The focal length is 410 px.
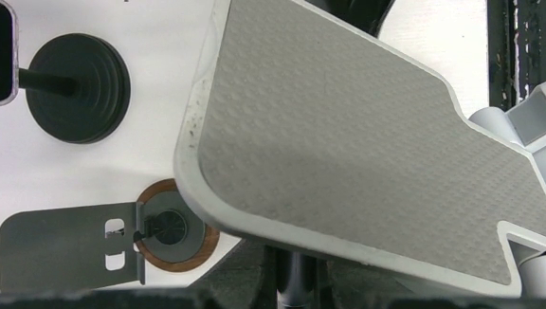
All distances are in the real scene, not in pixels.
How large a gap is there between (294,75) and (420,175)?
3.3cm

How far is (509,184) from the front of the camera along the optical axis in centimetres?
9.5

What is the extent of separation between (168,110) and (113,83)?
5.9cm

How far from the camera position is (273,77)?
0.080m

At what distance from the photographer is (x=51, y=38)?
448 millimetres

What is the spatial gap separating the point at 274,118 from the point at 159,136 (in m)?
0.363

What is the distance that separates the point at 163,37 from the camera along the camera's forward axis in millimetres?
416

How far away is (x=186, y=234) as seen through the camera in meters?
0.403

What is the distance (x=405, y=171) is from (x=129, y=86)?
39.0cm

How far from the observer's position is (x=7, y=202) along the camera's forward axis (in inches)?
18.41

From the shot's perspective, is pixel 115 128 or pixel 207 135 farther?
pixel 115 128

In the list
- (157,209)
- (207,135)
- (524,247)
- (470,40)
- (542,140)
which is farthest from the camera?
(157,209)

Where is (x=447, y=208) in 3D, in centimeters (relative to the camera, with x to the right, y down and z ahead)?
(3.6, 1.1, 8.1)

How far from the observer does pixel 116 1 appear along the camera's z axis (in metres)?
0.428

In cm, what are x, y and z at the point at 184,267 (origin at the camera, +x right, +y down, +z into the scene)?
(-8.7, 11.2, 41.1)

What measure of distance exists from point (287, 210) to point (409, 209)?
0.026 metres

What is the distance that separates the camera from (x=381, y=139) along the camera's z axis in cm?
8.4

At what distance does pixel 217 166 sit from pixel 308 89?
2.7cm

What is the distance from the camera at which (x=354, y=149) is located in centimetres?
8.0

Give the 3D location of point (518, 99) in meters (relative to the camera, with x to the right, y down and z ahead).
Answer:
(0.211, -0.047, 0.337)

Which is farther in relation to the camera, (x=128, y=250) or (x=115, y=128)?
(x=115, y=128)

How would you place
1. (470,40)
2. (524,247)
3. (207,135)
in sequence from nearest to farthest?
(207,135) → (524,247) → (470,40)

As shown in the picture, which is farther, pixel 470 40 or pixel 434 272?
pixel 470 40
